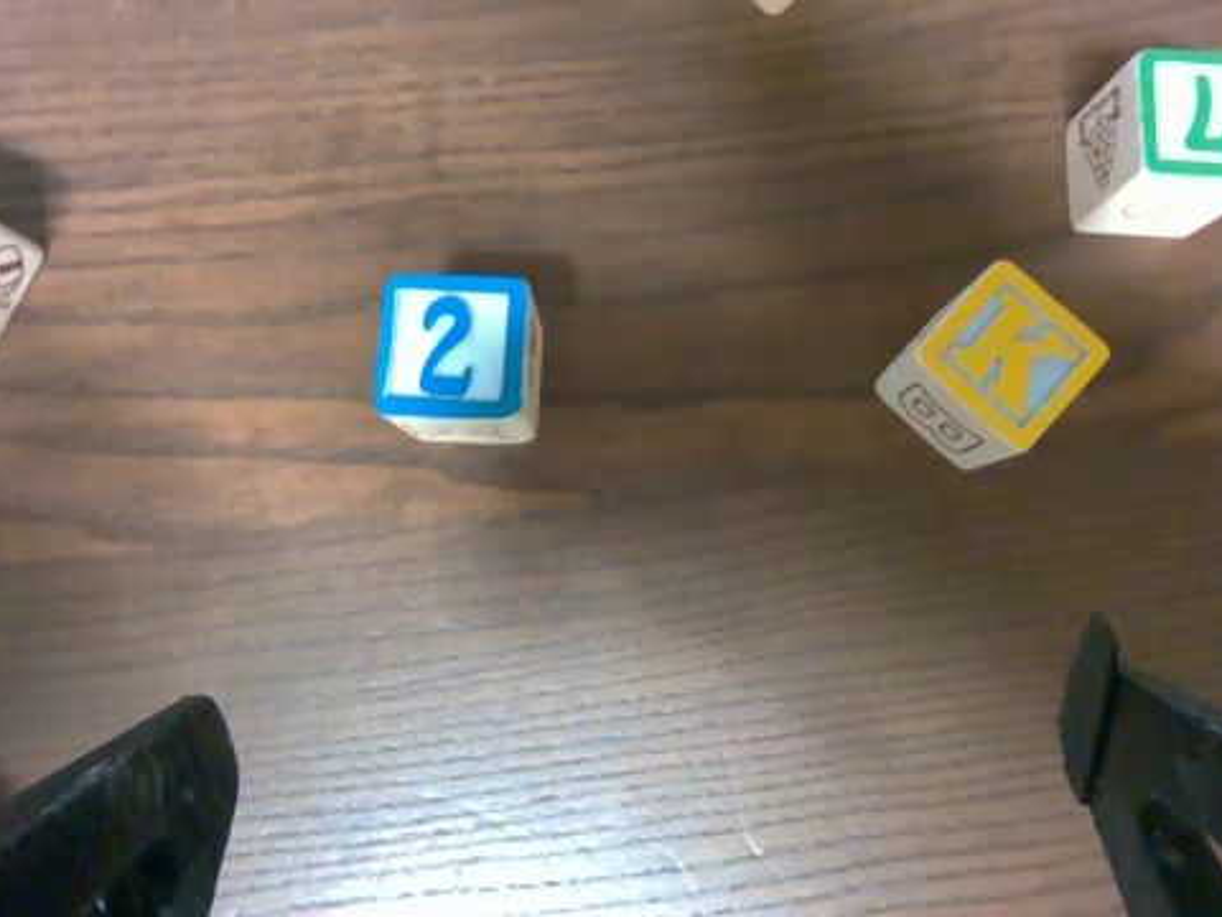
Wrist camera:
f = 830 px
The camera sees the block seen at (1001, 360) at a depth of 16.8 centimeters.
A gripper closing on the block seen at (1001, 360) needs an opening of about 4.0 centimeters.
